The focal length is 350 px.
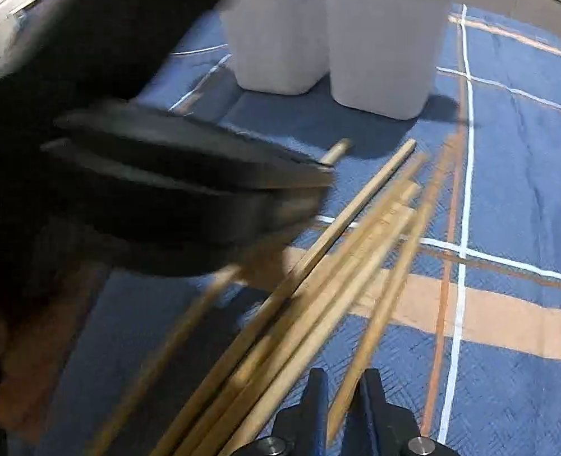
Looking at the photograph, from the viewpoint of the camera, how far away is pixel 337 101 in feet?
0.74

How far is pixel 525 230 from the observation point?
0.483ft

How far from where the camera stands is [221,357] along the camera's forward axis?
0.13 metres

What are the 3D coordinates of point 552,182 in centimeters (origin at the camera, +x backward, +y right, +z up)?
(-16.7, 16.8, 3.8)

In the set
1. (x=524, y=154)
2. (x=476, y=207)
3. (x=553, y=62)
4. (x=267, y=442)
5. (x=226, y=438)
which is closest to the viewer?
(x=267, y=442)

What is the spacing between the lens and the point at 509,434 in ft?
0.30

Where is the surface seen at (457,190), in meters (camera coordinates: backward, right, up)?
(-0.168, 0.094, 0.023)

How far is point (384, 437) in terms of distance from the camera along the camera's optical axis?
0.07 m

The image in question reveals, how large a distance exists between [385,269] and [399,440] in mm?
84

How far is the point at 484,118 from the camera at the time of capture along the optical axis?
0.21 m

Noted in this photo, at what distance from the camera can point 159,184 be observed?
0.134 ft

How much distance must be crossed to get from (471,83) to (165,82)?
0.27m

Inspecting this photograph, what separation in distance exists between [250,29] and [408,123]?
124mm

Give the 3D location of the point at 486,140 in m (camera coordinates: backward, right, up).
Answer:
(-0.195, 0.131, 0.064)

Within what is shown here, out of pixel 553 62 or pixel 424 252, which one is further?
pixel 553 62

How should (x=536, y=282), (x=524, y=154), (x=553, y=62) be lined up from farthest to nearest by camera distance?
(x=553, y=62)
(x=524, y=154)
(x=536, y=282)

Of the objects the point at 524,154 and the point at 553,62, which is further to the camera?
the point at 553,62

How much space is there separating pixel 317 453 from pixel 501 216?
151mm

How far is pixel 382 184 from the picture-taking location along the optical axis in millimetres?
176

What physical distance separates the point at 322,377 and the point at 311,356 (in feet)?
0.06

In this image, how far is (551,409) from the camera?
3.63 inches

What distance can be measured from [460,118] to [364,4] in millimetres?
108

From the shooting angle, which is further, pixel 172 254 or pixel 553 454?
pixel 553 454
